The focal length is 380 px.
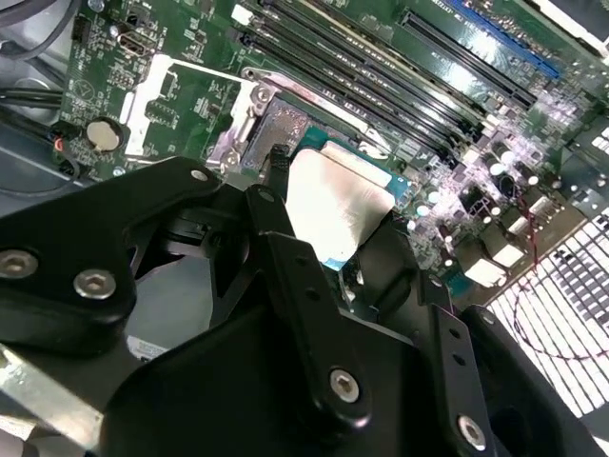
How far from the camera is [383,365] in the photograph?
0.261 ft

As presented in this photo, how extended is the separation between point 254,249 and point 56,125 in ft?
0.685

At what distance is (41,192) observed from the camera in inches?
8.97

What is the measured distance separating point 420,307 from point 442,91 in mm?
157

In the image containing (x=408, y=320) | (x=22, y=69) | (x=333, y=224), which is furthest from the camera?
(x=22, y=69)

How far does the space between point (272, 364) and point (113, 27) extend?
0.206 m

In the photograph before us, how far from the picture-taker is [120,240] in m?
0.071

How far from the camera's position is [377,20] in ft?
0.651

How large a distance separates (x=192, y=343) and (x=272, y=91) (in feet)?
0.594

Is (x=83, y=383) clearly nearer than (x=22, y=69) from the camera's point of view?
Yes

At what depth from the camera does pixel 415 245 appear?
280 millimetres

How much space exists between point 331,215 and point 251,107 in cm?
10.5

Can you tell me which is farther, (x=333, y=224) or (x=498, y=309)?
(x=498, y=309)

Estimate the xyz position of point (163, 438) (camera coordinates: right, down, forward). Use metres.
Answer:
(-0.019, 0.028, 0.050)

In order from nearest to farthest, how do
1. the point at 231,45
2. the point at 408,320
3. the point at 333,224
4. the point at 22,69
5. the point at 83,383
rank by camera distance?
the point at 83,383 → the point at 408,320 → the point at 333,224 → the point at 231,45 → the point at 22,69

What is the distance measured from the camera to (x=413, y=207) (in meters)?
0.262

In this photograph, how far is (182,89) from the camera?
22.4 cm

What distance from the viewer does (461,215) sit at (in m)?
0.263

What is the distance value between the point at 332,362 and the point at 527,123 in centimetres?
22.5

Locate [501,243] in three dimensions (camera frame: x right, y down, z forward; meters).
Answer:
(0.131, 0.011, 0.248)

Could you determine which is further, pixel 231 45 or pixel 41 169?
pixel 41 169

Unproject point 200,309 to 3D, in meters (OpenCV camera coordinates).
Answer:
(-0.063, 0.051, 0.233)

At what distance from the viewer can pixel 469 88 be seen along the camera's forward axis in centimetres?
21.4
